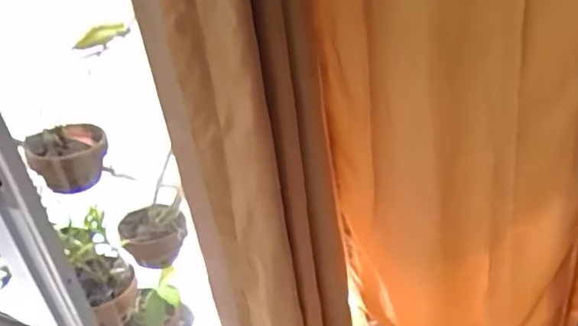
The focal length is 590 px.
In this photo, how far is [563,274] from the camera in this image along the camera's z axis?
1193 millimetres

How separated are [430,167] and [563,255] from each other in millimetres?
312

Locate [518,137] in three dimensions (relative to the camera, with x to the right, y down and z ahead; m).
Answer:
(0.408, -0.045, 1.044)

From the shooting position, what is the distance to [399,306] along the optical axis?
1446 mm

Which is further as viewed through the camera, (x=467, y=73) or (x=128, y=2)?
(x=128, y=2)

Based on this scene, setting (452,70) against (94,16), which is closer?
(452,70)

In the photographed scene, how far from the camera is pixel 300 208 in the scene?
1.429 metres

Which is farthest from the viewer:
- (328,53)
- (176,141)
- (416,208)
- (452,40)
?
(416,208)

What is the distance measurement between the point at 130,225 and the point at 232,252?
0.498 metres

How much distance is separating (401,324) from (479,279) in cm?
28.5

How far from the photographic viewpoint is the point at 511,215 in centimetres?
116.0

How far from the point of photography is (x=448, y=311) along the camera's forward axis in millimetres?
1354

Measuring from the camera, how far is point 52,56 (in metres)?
1.442

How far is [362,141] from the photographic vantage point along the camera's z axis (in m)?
1.279

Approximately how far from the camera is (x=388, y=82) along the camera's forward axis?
1107 millimetres

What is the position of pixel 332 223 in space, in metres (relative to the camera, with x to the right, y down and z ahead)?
(0.105, 0.147, 1.426)

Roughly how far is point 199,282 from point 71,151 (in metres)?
0.819

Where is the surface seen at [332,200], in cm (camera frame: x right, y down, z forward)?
(10.3, 8.8, 140.1)

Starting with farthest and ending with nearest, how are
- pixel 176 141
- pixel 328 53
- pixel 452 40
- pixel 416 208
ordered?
pixel 416 208 > pixel 328 53 > pixel 176 141 > pixel 452 40

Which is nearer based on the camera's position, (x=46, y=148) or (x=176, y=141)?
(x=176, y=141)

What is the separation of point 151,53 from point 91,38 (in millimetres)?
561

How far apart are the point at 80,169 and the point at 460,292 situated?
2.874ft

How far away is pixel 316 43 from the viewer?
44.60 inches
